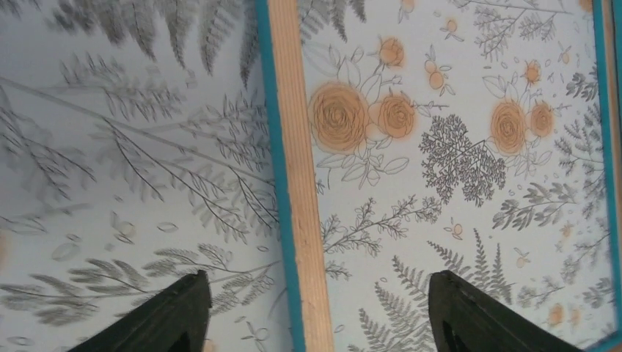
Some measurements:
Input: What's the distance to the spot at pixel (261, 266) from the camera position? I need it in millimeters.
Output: 164mm
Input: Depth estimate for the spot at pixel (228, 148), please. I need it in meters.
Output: 0.158m
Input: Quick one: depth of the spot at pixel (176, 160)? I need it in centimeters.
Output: 14.8cm
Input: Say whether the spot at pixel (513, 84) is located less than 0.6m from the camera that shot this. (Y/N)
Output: Y
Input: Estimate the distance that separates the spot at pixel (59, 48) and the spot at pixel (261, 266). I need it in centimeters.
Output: 13.2cm
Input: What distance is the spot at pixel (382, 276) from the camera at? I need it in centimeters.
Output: 19.4cm
